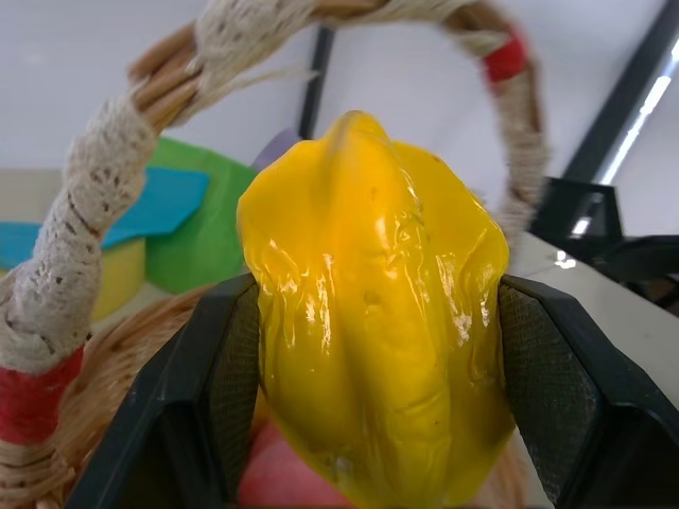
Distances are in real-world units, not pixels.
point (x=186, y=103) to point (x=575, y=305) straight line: 8 cm
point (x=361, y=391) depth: 8 cm
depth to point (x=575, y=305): 7 cm
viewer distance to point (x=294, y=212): 9 cm
